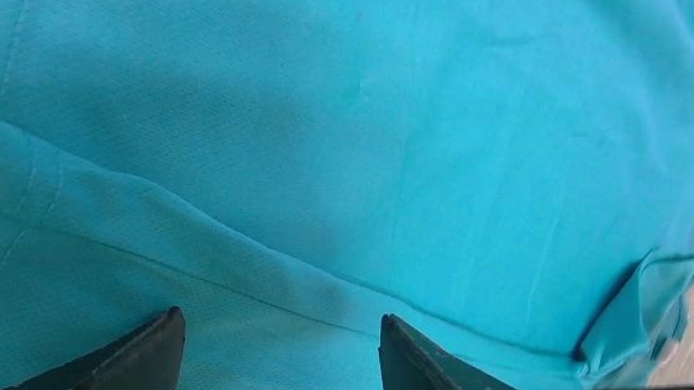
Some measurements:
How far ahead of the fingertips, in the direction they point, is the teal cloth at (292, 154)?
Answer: 4.9 centimeters
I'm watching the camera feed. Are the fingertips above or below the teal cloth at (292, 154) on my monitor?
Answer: below
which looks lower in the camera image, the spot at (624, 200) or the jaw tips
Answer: the jaw tips
